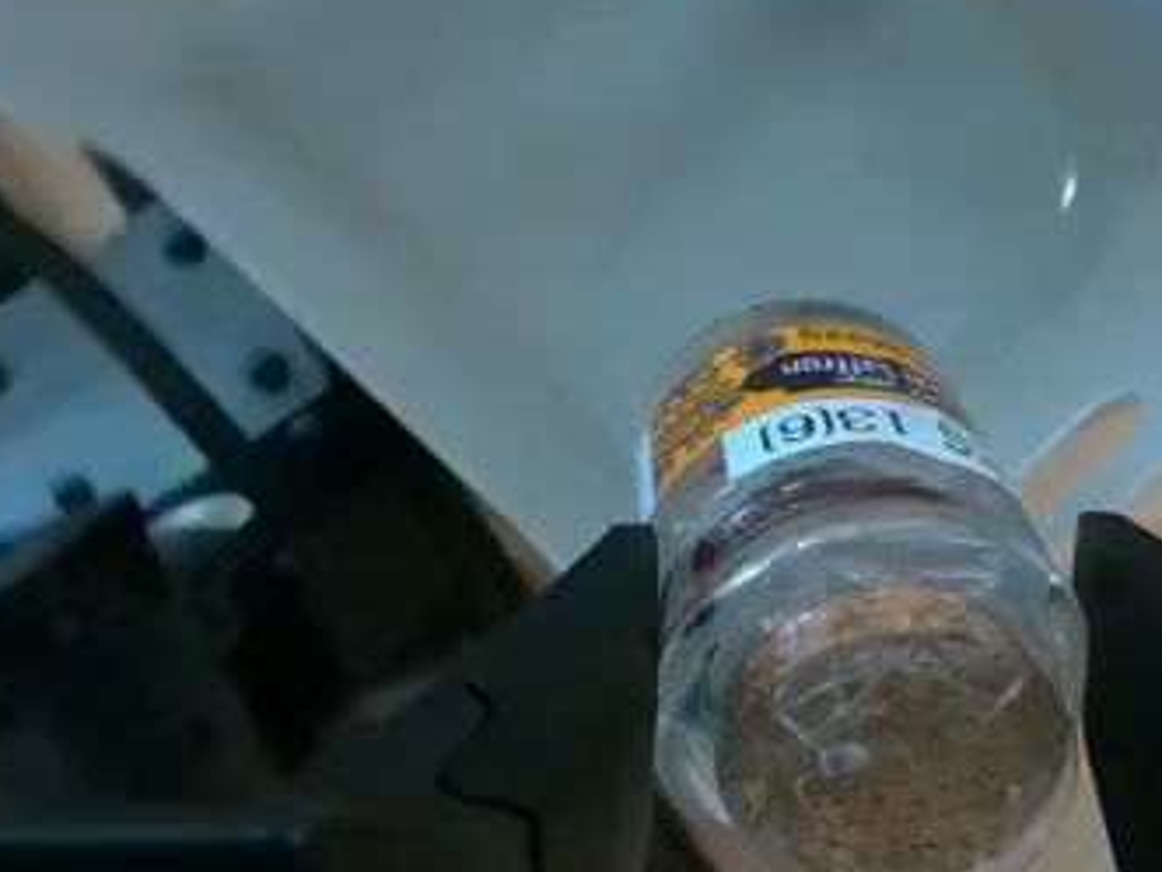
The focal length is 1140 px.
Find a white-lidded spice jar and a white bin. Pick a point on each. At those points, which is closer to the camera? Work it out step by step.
White-lidded spice jar: at (869, 677), depth ≈ 8.6 cm
White bin: at (596, 33), depth ≈ 23.8 cm
Depths: 8.6 < 23.8
Closer: white-lidded spice jar
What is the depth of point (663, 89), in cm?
24.0
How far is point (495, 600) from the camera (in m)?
0.246
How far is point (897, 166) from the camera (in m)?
0.240
